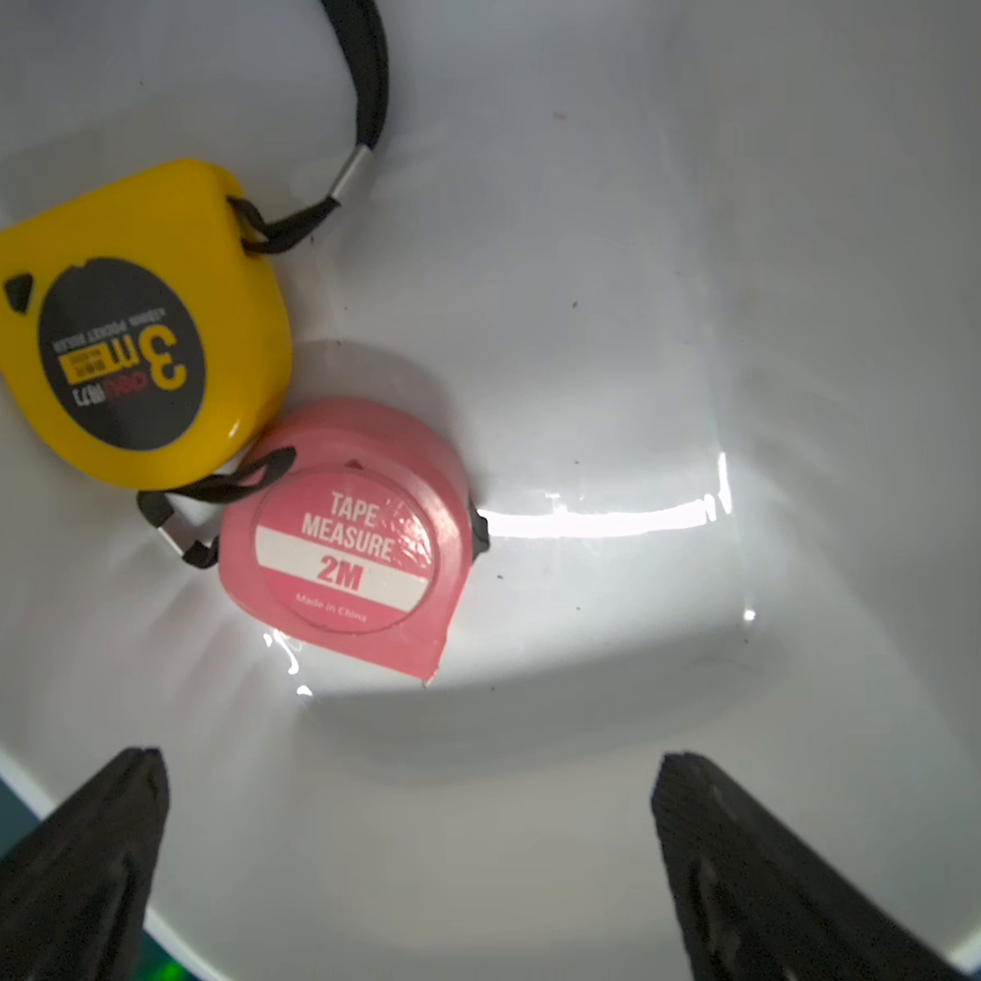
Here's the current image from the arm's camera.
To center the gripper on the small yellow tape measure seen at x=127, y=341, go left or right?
left
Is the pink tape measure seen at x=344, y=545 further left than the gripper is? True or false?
true
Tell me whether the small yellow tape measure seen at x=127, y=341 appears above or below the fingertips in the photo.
above
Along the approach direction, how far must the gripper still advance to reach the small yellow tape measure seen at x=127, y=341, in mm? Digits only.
44
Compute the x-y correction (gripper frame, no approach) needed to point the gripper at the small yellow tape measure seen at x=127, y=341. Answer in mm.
left 55, up 62
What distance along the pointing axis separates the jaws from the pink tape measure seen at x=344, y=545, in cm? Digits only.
4
